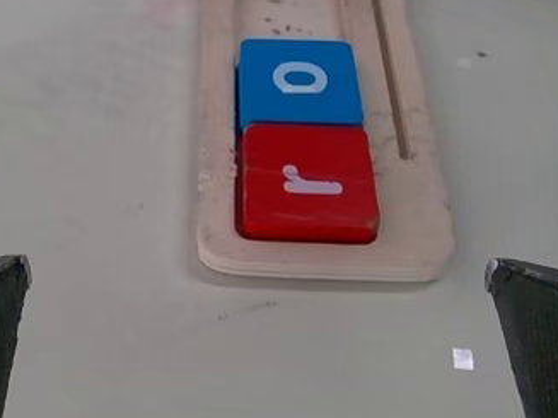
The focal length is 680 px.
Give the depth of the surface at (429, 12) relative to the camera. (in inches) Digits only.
8.4

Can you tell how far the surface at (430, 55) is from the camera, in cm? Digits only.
20.1

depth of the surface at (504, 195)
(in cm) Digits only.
17.4

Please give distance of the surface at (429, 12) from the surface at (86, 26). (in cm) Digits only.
10.4

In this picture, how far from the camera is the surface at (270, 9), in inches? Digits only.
8.0

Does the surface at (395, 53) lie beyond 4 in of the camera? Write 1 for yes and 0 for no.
1

